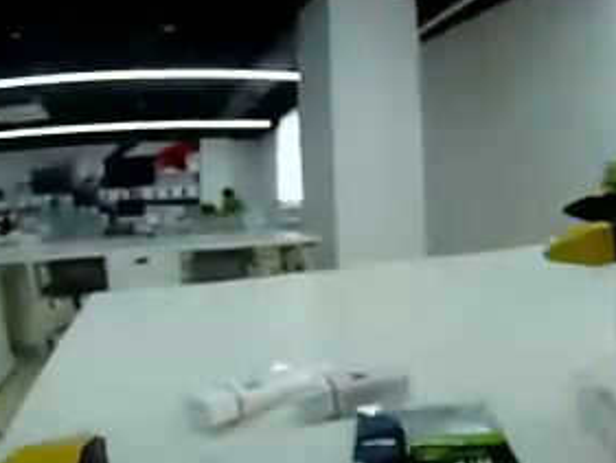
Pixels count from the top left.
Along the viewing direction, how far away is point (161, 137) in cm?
Somewhere near 545 centimetres.

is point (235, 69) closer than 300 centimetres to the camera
no

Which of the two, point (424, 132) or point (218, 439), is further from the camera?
It's point (424, 132).

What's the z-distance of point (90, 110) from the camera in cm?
Maybe 524 centimetres.

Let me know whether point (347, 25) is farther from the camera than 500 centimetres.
no

